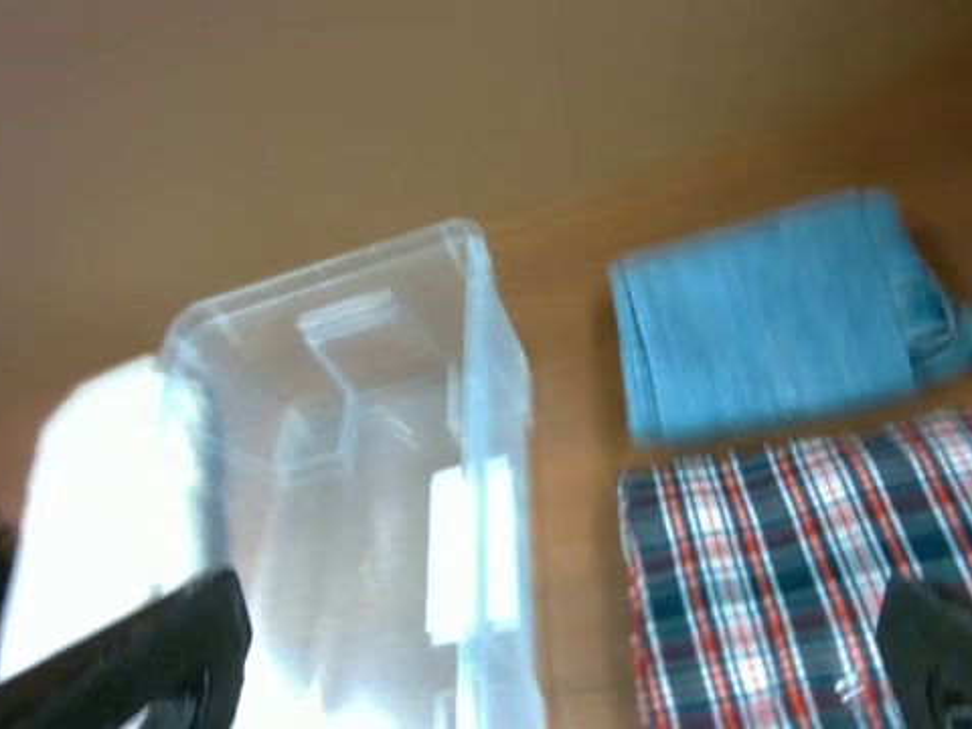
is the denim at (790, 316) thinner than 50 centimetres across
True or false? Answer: True.
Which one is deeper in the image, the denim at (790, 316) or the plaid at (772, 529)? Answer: That would be the denim.
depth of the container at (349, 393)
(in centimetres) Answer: About 59.5 centimetres from the camera.
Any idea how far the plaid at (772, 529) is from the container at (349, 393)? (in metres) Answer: Estimated: 0.390 metres.
